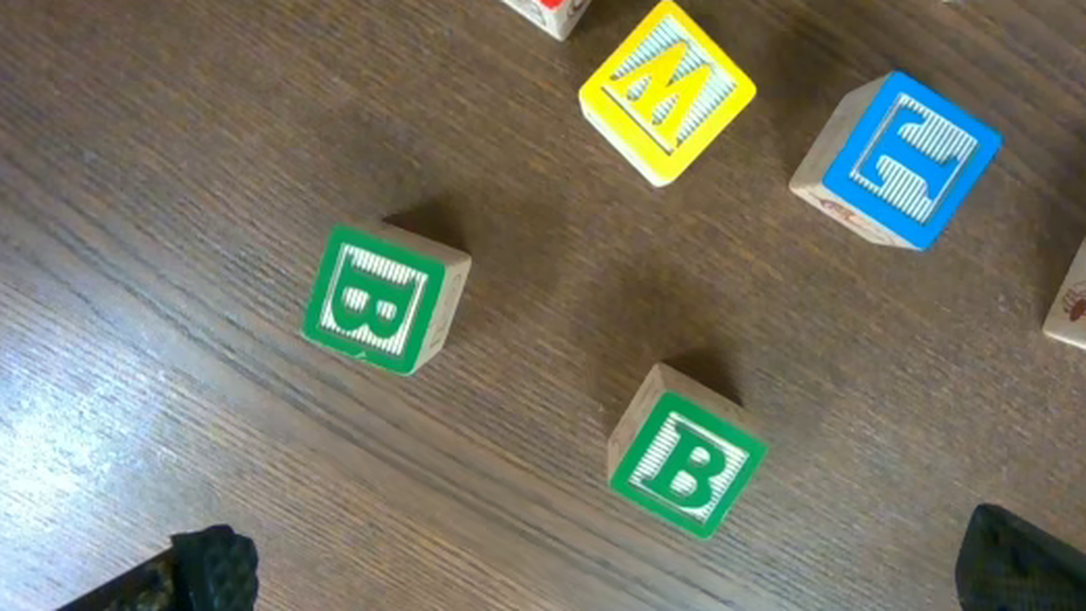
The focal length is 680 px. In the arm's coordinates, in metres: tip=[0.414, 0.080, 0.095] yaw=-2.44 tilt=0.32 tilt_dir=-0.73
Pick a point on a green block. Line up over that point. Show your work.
Green block: pixel (684, 447)
Spot straight below the gripper: (598, 391)
Gap right in the picture ≈ 0.022 m
Gap up in the picture ≈ -0.006 m
Picture right, in the arm's axes = (cos(yaw), sin(yaw)) = (cos(-2.44), sin(-2.44)) = (-0.764, -0.645)
Picture up, in the arm's axes = (-sin(yaw), cos(yaw)) = (0.645, -0.764)
Move = gap right × picture right + gap up × picture up = 0.022 × (-0.764, -0.645) + (-0.006) × (0.645, -0.764) = (-0.021, -0.010) m
New position = tip + move = (0.414, 0.080) + (-0.021, -0.010) = (0.393, 0.070) m
Distance to move = √((-0.021)² + (-0.010)²) = 0.023 m
Lined up already (within 0.02 m)? 0.023 ≥ 0.02, so no
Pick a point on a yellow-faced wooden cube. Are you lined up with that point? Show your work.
Yellow-faced wooden cube: pixel (665, 92)
Spot straight below the gripper: (598, 391)
Gap right in the picture ≈ 0.016 m
Gap up in the picture ≈ 0.077 m
Picture right, in the arm's axes = (cos(yaw), sin(yaw)) = (cos(-2.44), sin(-2.44)) = (-0.764, -0.645)
Picture up, in the arm's axes = (-sin(yaw), cos(yaw)) = (0.645, -0.764)
Move = gap right × picture right + gap up × picture up = 0.016 × (-0.764, -0.645) + 0.077 × (0.645, -0.764) = (0.037, -0.069) m
New position = tip + move = (0.414, 0.080) + (0.037, -0.069) = (0.451, 0.011) m
Distance to move = √(0.037² + (-0.069)²) = 0.078 m
Lined up (within 0.02 m)? 0.078 ≥ 0.02, so no
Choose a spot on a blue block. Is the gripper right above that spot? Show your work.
Blue block: pixel (906, 169)
Spot straight below the gripper: (598, 391)
Gap right in the picture ≈ 0.070 m
Gap up in the picture ≈ 0.061 m
Picture right, in the arm's axes = (cos(yaw), sin(yaw)) = (cos(-2.44), sin(-2.44)) = (-0.764, -0.645)
Picture up, in the arm's axes = (-sin(yaw), cos(yaw)) = (0.645, -0.764)
Move = gap right × picture right + gap up × picture up = 0.070 × (-0.764, -0.645) + 0.061 × (0.645, -0.764) = (-0.014, -0.092) m
New position = tip + move = (0.414, 0.080) + (-0.014, -0.092) = (0.400, -0.012) m
Distance to move = √((-0.014)² + (-0.092)²) = 0.093 m
Lined up (within 0.02 m)? 0.093 ≥ 0.02, so no
